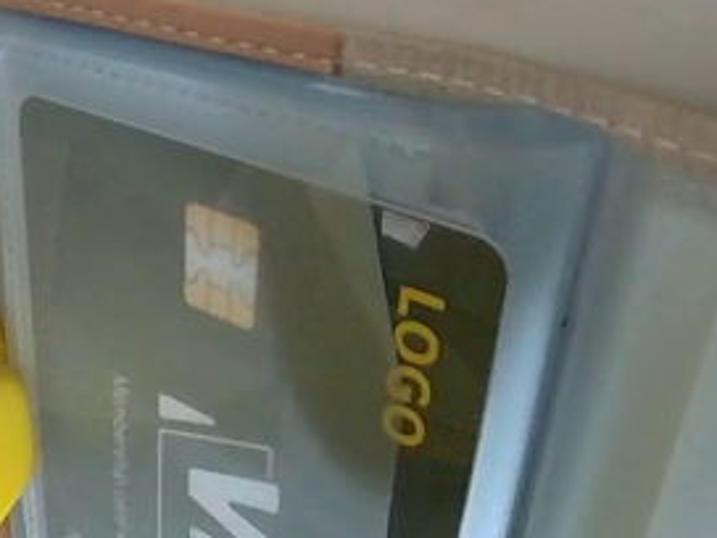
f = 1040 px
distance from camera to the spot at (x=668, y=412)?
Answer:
Roughly 8.6cm.
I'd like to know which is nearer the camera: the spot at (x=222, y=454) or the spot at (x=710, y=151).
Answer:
The spot at (x=710, y=151) sits closer.
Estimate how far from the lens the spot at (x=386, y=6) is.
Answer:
Around 9.2cm.
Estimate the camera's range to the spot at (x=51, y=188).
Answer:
Roughly 11.0cm.
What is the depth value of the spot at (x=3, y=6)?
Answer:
About 11.0cm.
